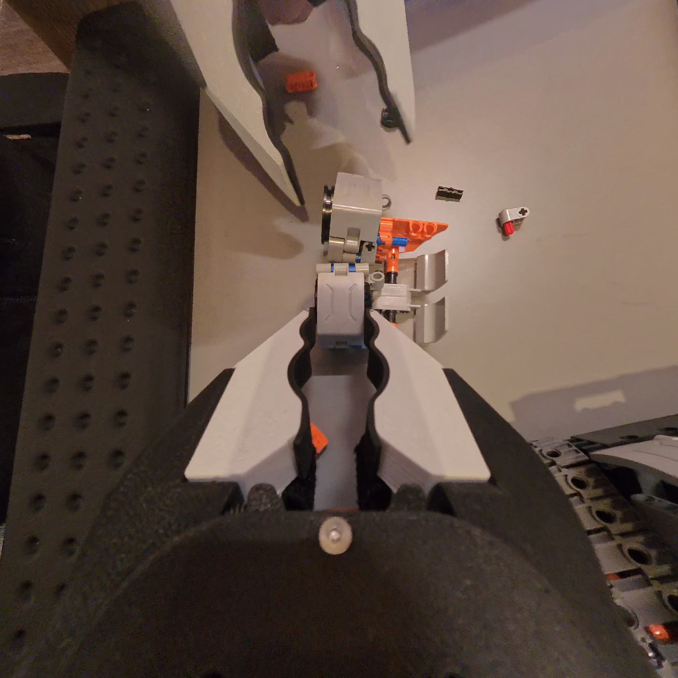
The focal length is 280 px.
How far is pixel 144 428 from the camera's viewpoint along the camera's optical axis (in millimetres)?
161

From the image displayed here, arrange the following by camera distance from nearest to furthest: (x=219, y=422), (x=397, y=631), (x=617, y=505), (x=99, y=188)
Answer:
(x=397, y=631) → (x=219, y=422) → (x=617, y=505) → (x=99, y=188)

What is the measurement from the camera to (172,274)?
0.184m

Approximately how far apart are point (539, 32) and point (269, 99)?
200mm

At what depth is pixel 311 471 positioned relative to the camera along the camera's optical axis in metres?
0.163

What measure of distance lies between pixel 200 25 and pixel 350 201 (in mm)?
93

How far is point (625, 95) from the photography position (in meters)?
0.187

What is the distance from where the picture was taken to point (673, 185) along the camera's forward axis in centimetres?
17.3

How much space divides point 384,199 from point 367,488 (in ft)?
0.596

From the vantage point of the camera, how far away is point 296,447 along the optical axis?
70 millimetres

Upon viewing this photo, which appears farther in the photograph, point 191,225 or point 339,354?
point 191,225

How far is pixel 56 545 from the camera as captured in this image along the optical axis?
0.152 m

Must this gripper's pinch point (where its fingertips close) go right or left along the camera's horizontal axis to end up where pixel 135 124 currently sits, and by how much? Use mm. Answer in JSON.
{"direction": "left", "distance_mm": 144}

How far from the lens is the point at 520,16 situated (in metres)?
0.207

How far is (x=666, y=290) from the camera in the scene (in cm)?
16.3

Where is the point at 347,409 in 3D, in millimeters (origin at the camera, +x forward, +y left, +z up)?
(170, -5, -42)

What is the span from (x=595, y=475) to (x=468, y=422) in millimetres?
80

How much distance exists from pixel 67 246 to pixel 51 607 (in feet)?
0.672

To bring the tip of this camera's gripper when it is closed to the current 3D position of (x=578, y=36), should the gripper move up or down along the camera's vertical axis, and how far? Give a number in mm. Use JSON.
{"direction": "up", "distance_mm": 197}

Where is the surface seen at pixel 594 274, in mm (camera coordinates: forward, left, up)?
(169, -151, 38)

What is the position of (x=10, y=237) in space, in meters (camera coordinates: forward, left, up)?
(0.207, 0.240, 0.074)

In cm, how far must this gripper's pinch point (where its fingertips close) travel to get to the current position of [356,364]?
3.9

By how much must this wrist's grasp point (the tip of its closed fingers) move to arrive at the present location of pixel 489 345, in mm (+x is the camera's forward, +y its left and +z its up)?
(15, -89, -19)

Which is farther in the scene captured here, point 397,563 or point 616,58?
point 616,58

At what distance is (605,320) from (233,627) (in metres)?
0.215

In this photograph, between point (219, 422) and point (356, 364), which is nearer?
point (219, 422)

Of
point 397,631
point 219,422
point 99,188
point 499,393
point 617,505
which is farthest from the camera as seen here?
point 99,188
